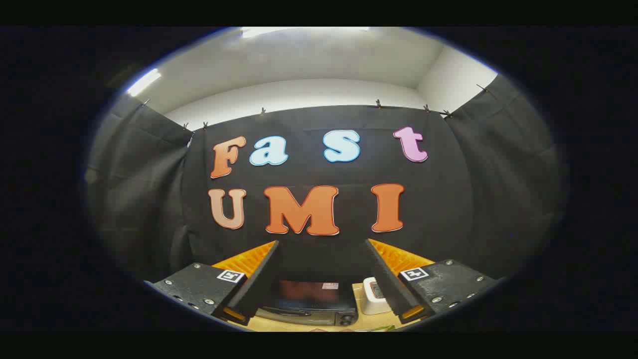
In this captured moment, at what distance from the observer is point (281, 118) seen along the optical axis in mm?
1010

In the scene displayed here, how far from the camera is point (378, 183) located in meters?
0.84

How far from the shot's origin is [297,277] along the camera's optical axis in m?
0.75

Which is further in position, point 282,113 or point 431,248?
point 282,113

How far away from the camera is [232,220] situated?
85.7 centimetres

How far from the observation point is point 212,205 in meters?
0.89

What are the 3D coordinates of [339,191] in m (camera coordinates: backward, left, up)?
(-0.838, -0.086, -0.033)

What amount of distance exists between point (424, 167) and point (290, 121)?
92.2 cm

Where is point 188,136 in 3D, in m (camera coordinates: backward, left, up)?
(-0.998, 1.187, 0.503)

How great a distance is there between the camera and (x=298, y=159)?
35.67 inches

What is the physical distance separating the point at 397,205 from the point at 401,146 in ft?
1.37

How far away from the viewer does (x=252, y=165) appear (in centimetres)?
92.3

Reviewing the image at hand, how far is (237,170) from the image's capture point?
92.7 cm

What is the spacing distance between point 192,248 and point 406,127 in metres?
1.83

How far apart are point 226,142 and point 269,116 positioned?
37.8 cm

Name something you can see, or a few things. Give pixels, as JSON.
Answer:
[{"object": "counter", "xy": [299, 327]}]
